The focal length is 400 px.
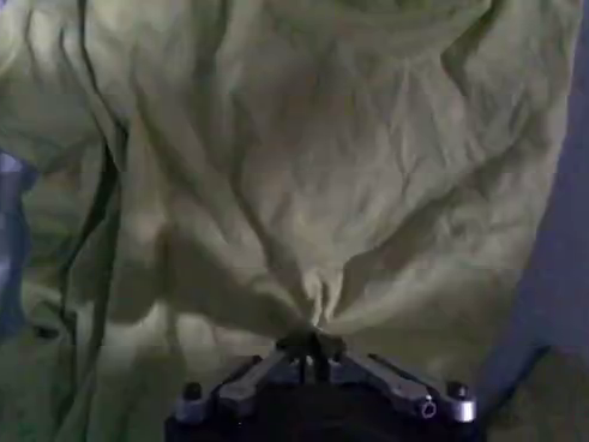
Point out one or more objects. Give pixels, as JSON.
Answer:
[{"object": "clothes", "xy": [299, 181]}]

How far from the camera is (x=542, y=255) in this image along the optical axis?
20.9cm

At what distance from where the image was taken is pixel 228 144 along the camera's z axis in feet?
0.582

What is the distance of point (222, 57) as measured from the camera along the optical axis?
173 millimetres

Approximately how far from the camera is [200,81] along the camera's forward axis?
174 millimetres

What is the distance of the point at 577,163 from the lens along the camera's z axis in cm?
21.0
